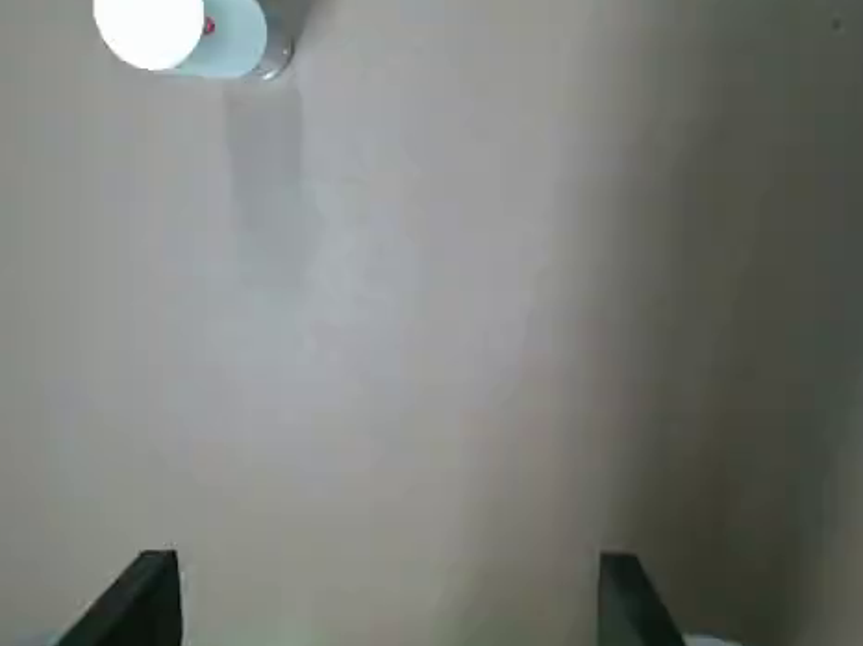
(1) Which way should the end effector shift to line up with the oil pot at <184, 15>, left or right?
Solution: left
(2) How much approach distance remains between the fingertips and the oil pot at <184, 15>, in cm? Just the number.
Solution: 23.8
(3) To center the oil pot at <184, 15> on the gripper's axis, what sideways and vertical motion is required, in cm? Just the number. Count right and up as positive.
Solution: [-12.5, 18.5]
